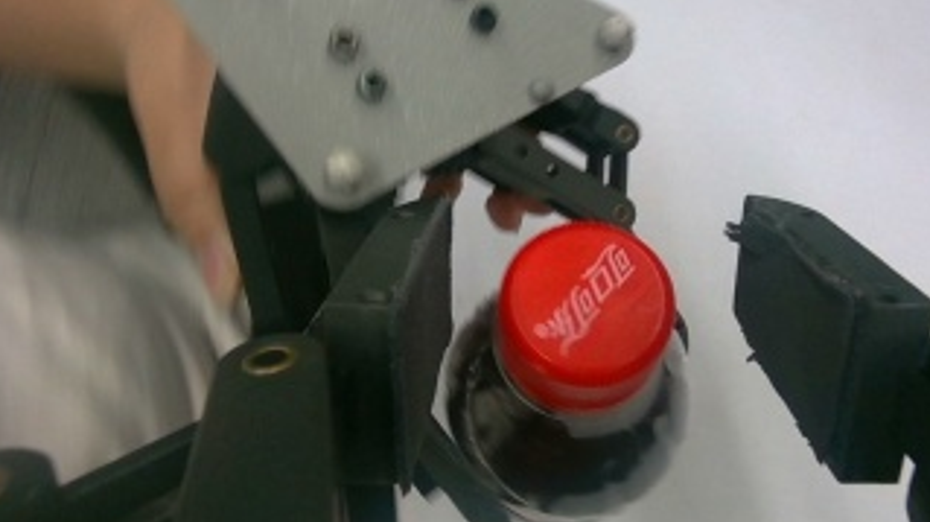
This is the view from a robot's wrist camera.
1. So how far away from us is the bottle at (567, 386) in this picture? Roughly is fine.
Approx. 0.11 meters.
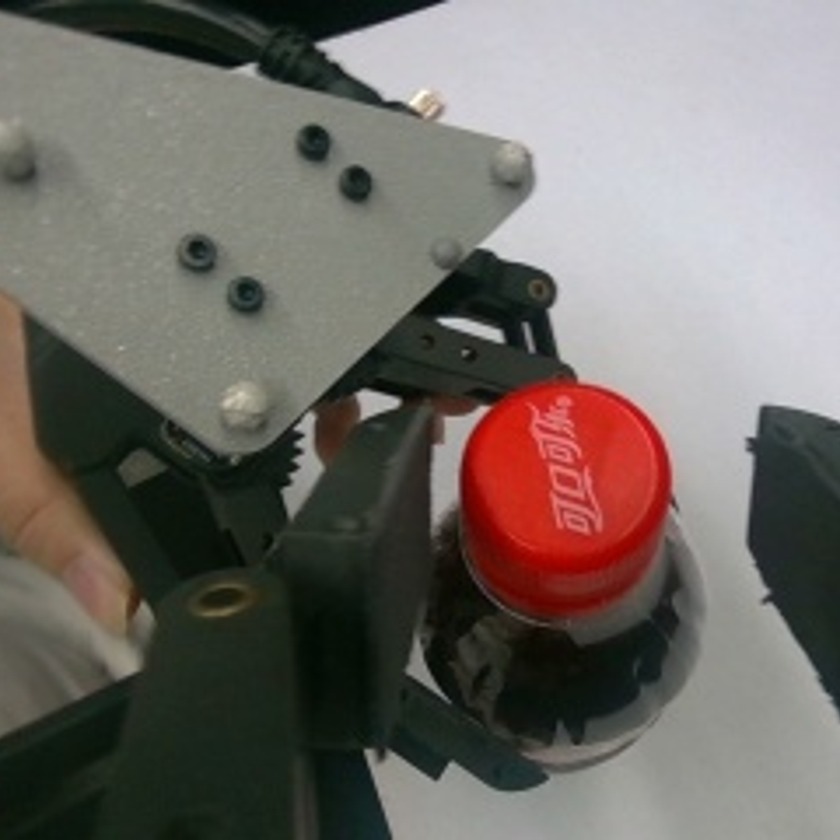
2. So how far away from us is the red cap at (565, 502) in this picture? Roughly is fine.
Approx. 0.09 meters.
